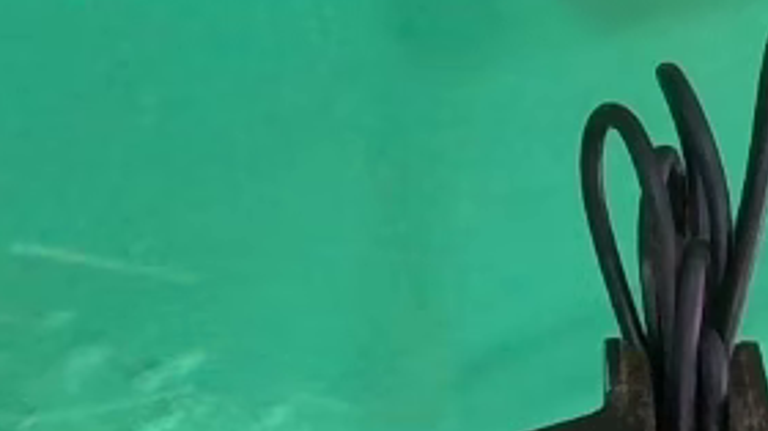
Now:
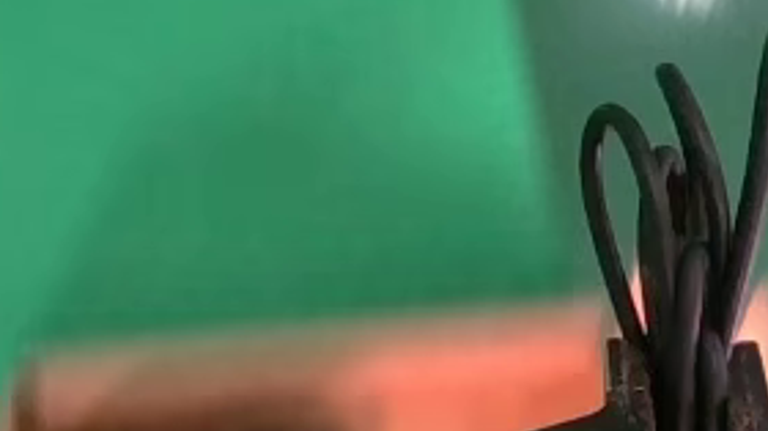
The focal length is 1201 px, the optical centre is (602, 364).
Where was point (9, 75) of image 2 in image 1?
out of view
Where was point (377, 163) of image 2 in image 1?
out of view
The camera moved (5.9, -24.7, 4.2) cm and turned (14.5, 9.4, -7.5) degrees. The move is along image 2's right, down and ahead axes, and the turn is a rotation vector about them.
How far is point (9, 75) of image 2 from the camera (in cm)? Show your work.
Match in image 1: out of view, so can't triangulate
Depth ≈ 34.0 cm
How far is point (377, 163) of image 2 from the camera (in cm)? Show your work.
Match in image 1: out of view, so can't triangulate
Depth ≈ 41.5 cm
